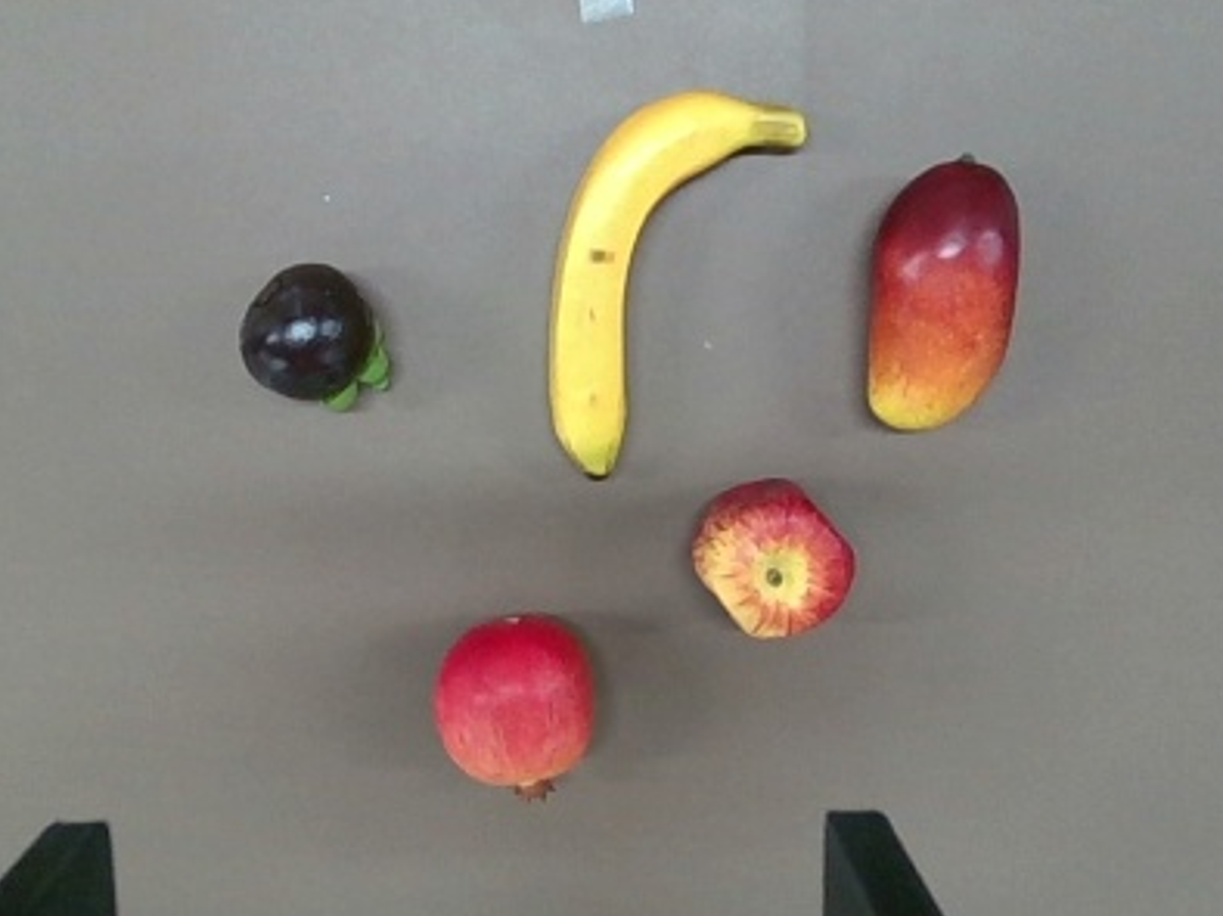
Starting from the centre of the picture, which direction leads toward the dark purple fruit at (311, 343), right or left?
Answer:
left
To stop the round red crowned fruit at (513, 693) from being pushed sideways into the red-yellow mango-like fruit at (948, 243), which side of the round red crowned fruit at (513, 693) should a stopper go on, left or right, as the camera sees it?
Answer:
right
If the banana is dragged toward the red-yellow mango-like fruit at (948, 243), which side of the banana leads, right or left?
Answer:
right
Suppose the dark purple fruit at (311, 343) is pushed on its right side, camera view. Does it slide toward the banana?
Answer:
no
